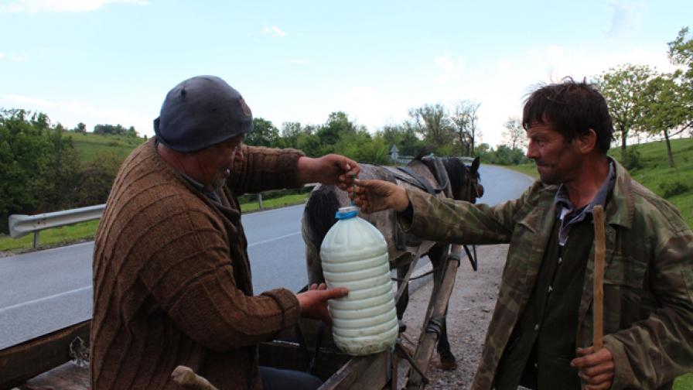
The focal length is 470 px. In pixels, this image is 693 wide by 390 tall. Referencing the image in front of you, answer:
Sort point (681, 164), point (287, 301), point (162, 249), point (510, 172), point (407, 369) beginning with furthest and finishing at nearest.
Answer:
point (510, 172), point (681, 164), point (407, 369), point (287, 301), point (162, 249)

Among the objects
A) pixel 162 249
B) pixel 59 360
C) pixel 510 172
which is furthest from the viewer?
pixel 510 172

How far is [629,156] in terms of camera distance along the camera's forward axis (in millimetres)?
24438

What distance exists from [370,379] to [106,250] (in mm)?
1147

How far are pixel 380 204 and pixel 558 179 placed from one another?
861 millimetres

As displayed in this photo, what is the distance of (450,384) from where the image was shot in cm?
391

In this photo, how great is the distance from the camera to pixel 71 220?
32.3 feet

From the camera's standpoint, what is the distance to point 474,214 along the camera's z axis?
236 cm

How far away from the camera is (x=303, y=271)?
24.0ft

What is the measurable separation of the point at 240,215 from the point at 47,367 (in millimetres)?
1374

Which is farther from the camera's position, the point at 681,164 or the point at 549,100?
the point at 681,164

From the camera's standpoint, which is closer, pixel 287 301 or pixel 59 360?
pixel 287 301

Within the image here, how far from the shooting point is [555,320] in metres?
1.94

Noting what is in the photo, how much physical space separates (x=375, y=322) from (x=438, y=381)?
240 cm

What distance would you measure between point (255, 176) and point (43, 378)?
1388 millimetres

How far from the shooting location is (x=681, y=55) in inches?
627

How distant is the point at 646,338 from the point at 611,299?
168mm

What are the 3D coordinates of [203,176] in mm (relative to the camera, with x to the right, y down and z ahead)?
(-477, -63, 1574)

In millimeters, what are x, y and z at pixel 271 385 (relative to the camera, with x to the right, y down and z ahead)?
(-319, 807, 1992)

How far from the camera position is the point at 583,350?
1.66m

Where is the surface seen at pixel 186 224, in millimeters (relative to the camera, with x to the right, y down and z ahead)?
(-472, 88, 1385)

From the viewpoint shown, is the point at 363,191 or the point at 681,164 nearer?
the point at 363,191

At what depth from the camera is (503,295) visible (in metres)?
2.12
